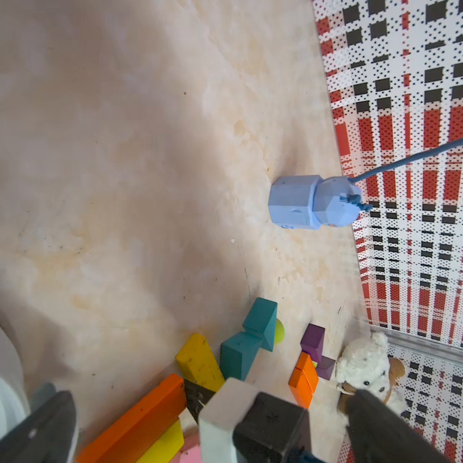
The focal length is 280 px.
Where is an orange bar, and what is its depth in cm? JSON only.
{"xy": [104, 461], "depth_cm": 19.4}
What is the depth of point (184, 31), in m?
0.230
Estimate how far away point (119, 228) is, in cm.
20.4
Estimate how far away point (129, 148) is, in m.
0.203
